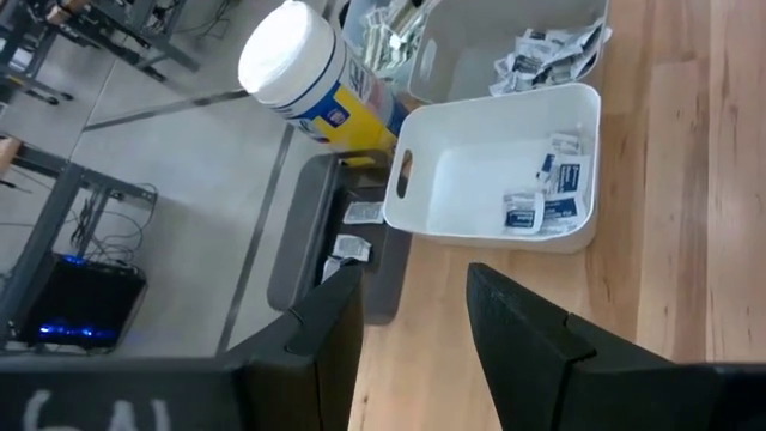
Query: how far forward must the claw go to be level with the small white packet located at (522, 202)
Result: 0.279 metres
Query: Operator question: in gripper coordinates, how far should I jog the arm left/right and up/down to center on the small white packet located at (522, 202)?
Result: right by 0.128 metres, down by 0.063 metres
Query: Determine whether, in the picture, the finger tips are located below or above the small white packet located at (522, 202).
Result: below
